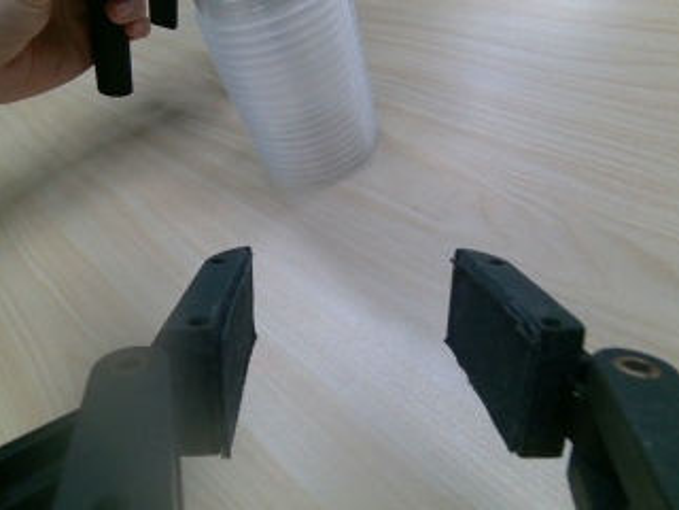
Operator: Farther one, pixel (571,219) or pixel (35,294)?
Robot: It's pixel (35,294).
Operator: What's the range from the camera to pixel (83,347)?
Robot: Pixel (83,347) sits about 0.221m away.
Operator: I want the one farther from the camera, pixel (646,234) or pixel (293,188).
Robot: It would be pixel (293,188).
Operator: What's the depth to pixel (200,366)?
Robot: The depth is 0.071m.
Operator: Work out how far pixel (98,30) is from the camera's viewpoint.
Robot: I'd estimate 0.274m.
Operator: Not the pixel distance, the real one: how far is pixel (571,219) from pixel (200,366)?
Robot: Somewhere around 0.180m.
Operator: How far apart, point to point, are pixel (83,347) and pixel (646,234)?
Robot: I'd say 0.256m.
